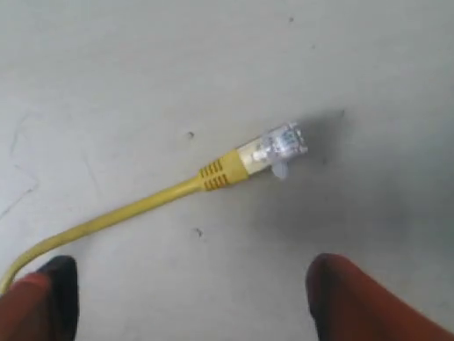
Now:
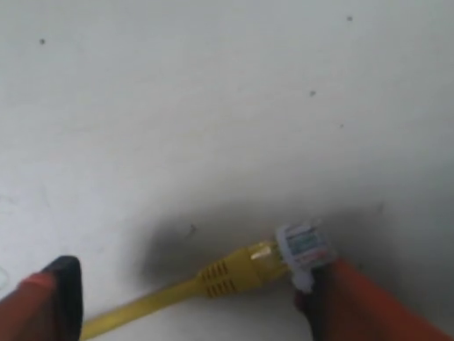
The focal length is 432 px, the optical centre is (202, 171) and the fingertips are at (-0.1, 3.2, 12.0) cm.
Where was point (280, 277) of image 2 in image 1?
[263, 169]
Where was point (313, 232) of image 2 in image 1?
[290, 132]
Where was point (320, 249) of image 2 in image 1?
[294, 145]
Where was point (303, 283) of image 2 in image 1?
[280, 171]
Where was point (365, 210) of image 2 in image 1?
[331, 114]
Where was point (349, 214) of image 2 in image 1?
[318, 118]
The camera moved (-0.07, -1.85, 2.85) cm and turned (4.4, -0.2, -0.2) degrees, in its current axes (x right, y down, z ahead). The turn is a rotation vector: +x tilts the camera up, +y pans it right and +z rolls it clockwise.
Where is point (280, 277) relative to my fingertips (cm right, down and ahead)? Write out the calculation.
Match in image 1: (263, 169)
Lens distortion: small
Corrected for the turn = (263, 169) rotated by (-4.4, 0.2, 0.2) degrees = (265, 202)
Shift in y = 202 - 277 = -75 px
Pixels from centre = 202 - 171 = 31 px
Depth = (focal length * move down - pixels from centre * move ahead) / shift = (432 * (-1.85) - 31 * 2.85) / (-75) = (-799.2 - 88.35) / (-75) = -887.55 / (-75) = 11.8 cm
Right of the camera = (x - centre x) * depth / focal length = (280 - 202) * 11.8 / 432 = 2.1 cm
Down from the camera = (y - centre y) * depth / focal length = (277 - 171) * 11.8 / 432 = 2.9 cm
From the fingertips = (right, down, depth) - fingertips = (2.1, 2.9, 11.8) - (-0.1, 3.2, 12.0) = (2.2, -0.3, -0.2) cm
Would the fingertips close on that exact spot? maybe
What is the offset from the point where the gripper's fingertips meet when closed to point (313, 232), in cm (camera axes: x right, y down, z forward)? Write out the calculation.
Match in image 1: (290, 132)
Lens distortion: small
Corrected for the turn = (290, 132) rotated by (-4.4, 0.2, 0.2) degrees = (291, 166)
Shift in y = 166 - 232 = -66 px
Pixels from centre = 166 - 171 = -5 px
Depth = (focal length * move down - pixels from centre * move ahead) / shift = (432 * (-1.85) - (-5) * 2.85) / (-66) = (-799.2 - (-14.25)) / (-66) = -784.95 / (-66) = 11.9 cm
Right of the camera = (x - centre x) * depth / focal length = (313 - 202) * 11.9 / 432 = 3.1 cm
Down from the camera = (y - centre y) * depth / focal length = (232 - 171) * 11.9 / 432 = 1.7 cm
From the fingertips = (right, down, depth) - fingertips = (3.1, 1.7, 11.9) - (-0.1, 3.2, 12.0) = (3.2, -1.5, -0.1) cm
Would the fingertips close on that exact spot? maybe
